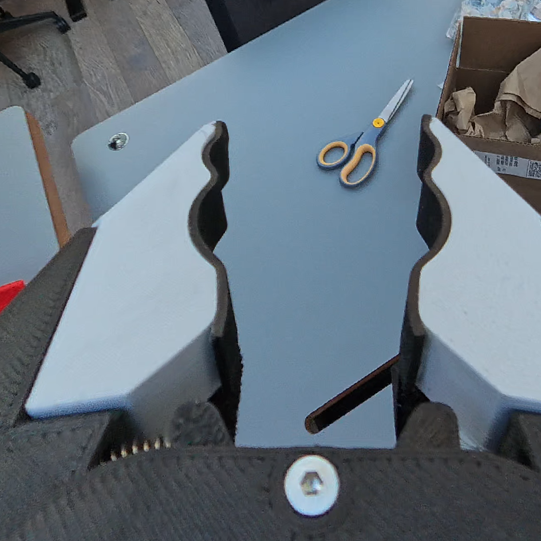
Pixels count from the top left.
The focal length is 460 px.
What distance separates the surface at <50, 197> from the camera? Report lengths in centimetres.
63.3
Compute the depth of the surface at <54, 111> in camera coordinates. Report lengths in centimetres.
199.1
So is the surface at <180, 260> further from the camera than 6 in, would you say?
No
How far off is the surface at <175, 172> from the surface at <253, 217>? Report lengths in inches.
21.3
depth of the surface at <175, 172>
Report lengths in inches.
4.3
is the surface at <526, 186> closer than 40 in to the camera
Yes
